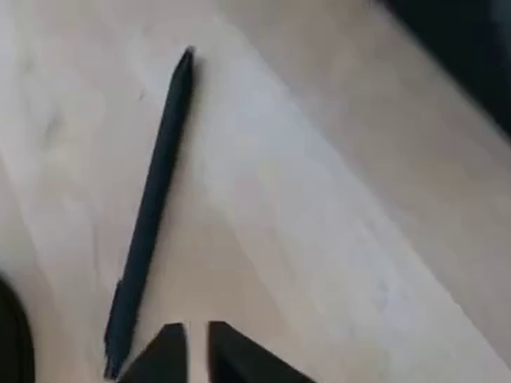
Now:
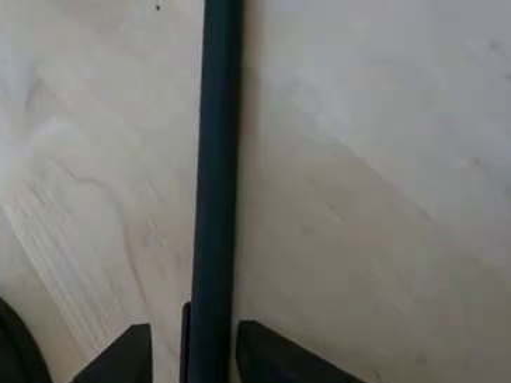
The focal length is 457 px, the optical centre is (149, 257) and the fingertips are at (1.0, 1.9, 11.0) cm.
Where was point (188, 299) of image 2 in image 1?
[121, 278]
